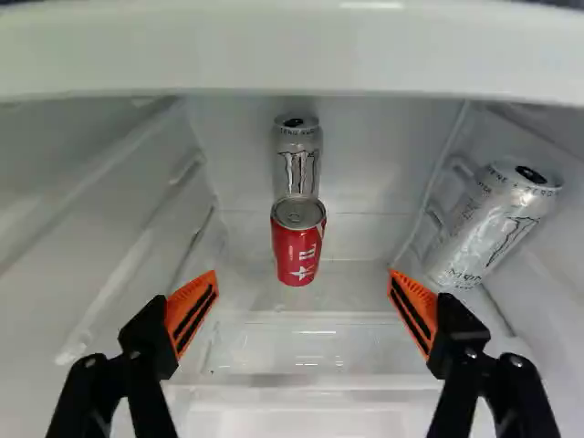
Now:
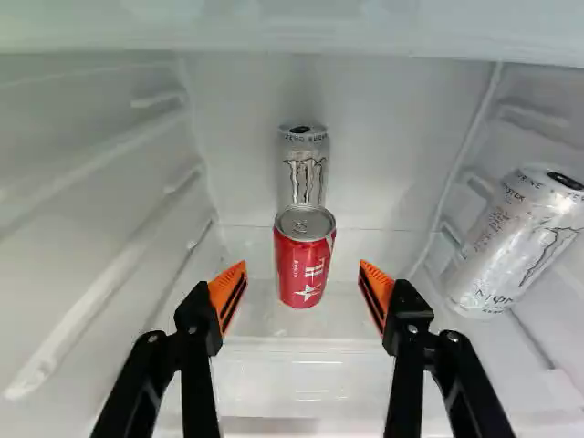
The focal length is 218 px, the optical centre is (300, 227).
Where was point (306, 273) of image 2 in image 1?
[300, 256]
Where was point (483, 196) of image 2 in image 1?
[465, 182]
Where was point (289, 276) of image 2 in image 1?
[285, 259]
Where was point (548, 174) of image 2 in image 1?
[516, 169]
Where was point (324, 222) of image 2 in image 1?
[316, 211]
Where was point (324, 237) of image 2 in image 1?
[315, 225]
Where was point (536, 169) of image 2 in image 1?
[506, 163]
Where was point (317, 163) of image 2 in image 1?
[309, 155]
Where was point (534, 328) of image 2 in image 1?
[500, 301]
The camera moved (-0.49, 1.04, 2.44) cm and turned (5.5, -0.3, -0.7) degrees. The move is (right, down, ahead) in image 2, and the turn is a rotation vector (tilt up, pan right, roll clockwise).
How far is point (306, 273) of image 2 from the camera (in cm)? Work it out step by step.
In image 1: (300, 256)
Lens distortion: small
Without the rotation = (300, 256) rotated by (-5.5, 0.3, 0.7) degrees = (301, 278)
Shift in x = 301 - 306 = -5 px, too small to triangulate
Depth by eye ≈ 19.4 cm
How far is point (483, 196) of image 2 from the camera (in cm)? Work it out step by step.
In image 1: (465, 182)
Lens distortion: small
Without the rotation = (465, 182) rotated by (-5.5, 0.3, 0.7) degrees = (465, 205)
Shift in x = 465 - 483 = -18 px
Pixels from centre = 465 - 300 = 165 px
Depth = (focal length × move right - pixels from centre × move ahead) / shift = (218 × (-0.49) - 165 × 2.44) / (-18) = (-106.82 - 402.6) / (-18) = -509.42 / (-18) = 28.3 cm
